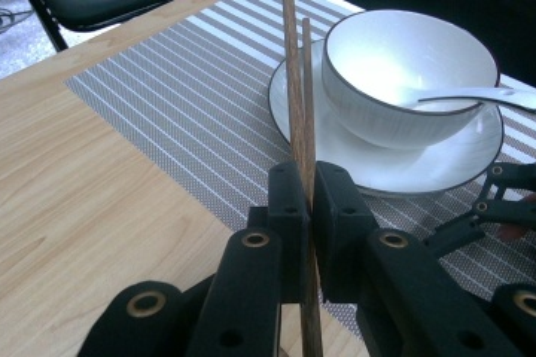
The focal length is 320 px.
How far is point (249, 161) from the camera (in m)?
0.25
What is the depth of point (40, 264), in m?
0.20
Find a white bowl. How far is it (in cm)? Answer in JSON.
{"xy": [395, 49], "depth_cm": 24.9}
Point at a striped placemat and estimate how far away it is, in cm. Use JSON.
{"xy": [177, 91], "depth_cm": 29.7}
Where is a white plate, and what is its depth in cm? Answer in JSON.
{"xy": [392, 173], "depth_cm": 23.8}
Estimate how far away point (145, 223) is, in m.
0.22
